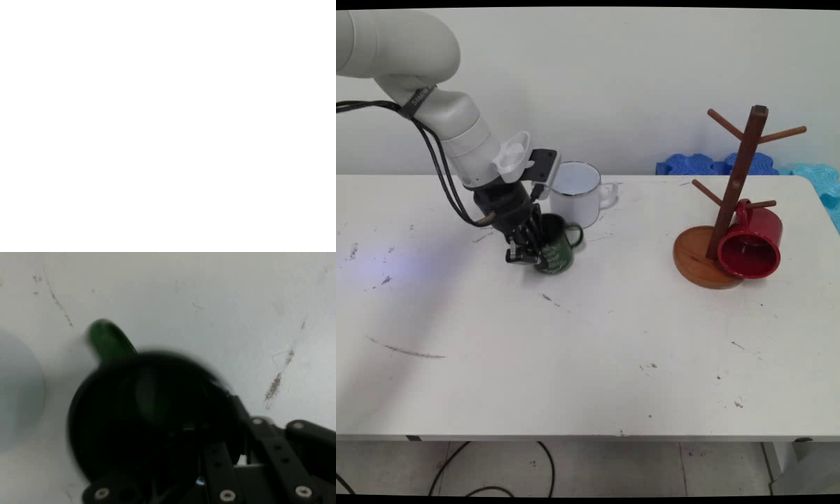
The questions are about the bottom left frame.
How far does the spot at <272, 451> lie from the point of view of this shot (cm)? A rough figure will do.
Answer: 12
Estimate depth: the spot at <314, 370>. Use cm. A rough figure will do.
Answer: 24
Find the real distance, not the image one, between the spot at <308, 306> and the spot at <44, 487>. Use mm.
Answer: 239
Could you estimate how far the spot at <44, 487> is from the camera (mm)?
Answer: 244
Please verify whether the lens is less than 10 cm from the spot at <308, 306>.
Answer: No.
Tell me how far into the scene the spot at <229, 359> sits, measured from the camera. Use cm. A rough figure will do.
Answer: 24
